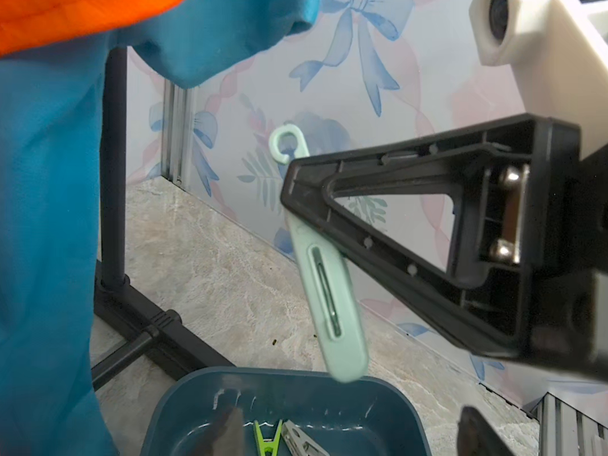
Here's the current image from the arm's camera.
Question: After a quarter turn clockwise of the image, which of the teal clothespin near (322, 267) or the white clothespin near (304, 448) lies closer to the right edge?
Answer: the teal clothespin

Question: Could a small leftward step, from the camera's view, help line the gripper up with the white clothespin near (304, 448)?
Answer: yes

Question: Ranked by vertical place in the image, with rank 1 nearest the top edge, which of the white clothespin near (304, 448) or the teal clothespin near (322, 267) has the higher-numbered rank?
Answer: the white clothespin

